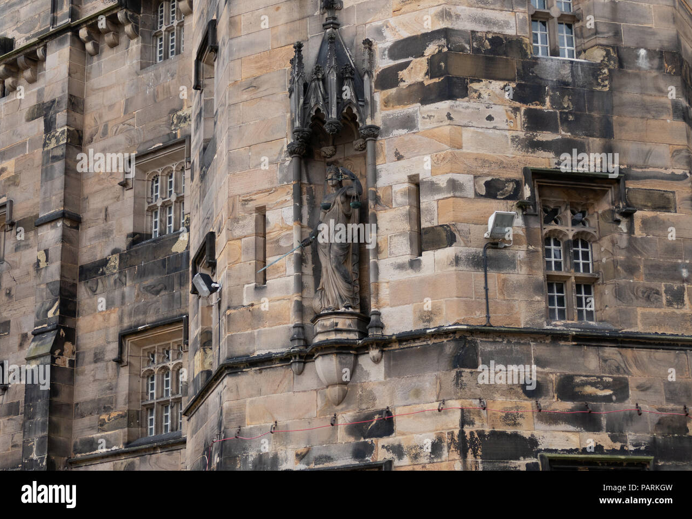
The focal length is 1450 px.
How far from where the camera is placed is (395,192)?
737 inches

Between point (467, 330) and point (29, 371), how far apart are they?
12163 millimetres

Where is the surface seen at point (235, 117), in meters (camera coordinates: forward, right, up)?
(20.30, -1.54, 1.99)

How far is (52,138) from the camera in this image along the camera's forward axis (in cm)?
2903

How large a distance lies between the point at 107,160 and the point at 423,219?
11.4 meters

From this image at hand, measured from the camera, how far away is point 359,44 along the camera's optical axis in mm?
19562

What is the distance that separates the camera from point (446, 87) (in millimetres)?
18796

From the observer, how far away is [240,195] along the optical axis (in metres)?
19.9

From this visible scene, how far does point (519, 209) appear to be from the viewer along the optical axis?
60.8ft

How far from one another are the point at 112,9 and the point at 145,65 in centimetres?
138

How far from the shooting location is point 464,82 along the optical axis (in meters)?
18.9

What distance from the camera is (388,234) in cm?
1859

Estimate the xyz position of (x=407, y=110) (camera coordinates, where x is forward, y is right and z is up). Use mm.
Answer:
(18953, 808, 1946)

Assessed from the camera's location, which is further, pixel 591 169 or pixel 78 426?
pixel 78 426

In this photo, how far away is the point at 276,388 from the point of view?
18.6 meters

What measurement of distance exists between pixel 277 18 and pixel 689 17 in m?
5.91

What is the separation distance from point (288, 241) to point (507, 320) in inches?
128

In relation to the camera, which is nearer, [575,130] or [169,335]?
[575,130]

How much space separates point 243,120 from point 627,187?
5339 mm

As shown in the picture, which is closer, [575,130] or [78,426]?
[575,130]
